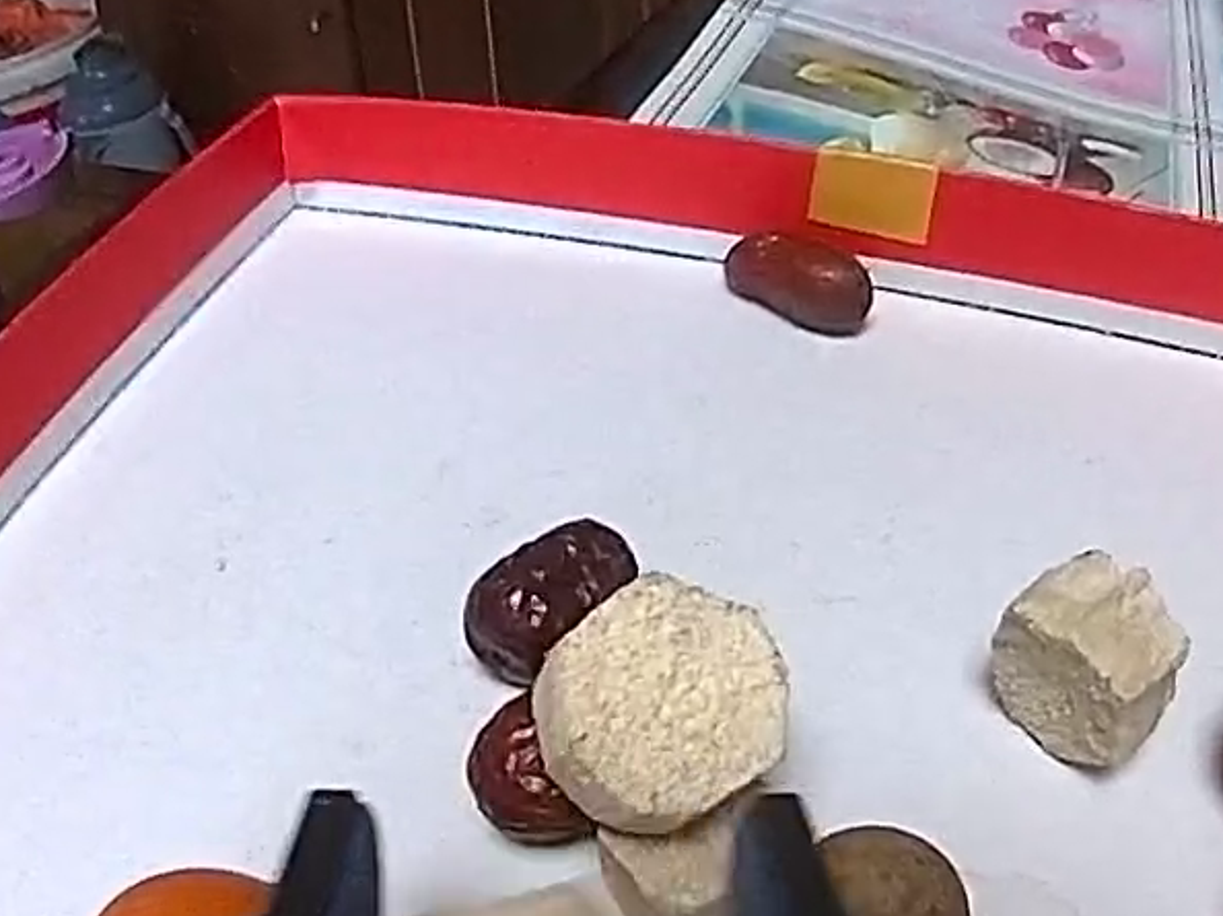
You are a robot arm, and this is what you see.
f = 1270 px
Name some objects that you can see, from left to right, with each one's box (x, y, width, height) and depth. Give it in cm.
- brown round nut: [463, 519, 175, 166], 17.2 cm
- brown round nut: [467, 694, 126, 152], 15.1 cm
- round beige cracker: [533, 574, 256, 260], 13.7 cm
- brown round nut: [723, 233, 150, 105], 23.5 cm
- beige block: [988, 550, 200, 222], 14.8 cm

